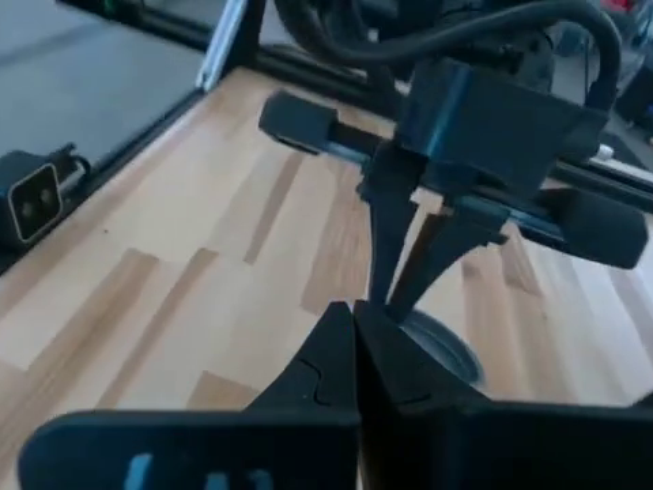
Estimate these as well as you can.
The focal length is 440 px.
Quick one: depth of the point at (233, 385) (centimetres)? 26 centimetres.
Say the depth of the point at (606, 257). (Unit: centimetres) That's 21 centimetres.
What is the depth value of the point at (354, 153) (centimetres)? The camera is 23 centimetres from the point at (354, 153).
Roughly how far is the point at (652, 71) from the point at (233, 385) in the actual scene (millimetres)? I get 6160 millimetres.
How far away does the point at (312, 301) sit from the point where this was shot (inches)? I'd estimate 13 inches.
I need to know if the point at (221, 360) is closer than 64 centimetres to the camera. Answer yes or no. yes
